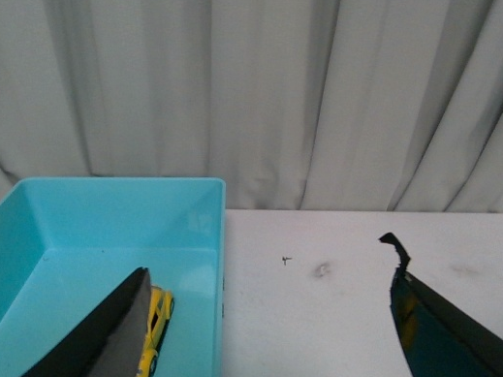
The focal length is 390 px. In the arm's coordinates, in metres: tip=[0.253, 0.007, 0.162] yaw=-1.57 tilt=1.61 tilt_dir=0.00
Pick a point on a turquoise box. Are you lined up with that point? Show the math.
Turquoise box: pixel (199, 198)
Where the gripper would land if it went straight down: below the image
Offset right in the image ≈ -0.037 m
Offset up in the image ≈ 0.322 m
Image right, in the arm's axes = (cos(yaw), sin(yaw)) = (cos(-1.57), sin(-1.57)) = (0.001, -1.000)
Image up, in the arm's axes = (-sin(yaw), cos(yaw)) = (1.000, 0.001)
Move = offset right × image right + offset up × image up = -0.037 × (0.001, -1.000) + 0.322 × (1.000, 0.001) = (0.322, 0.037) m
New position = tip + move = (0.253, 0.007) + (0.322, 0.037) = (0.575, 0.044) m
Distance to move = √(0.322² + 0.037²) = 0.324 m
Lined up (within 0.02 m)? 0.324 ≥ 0.02, so no
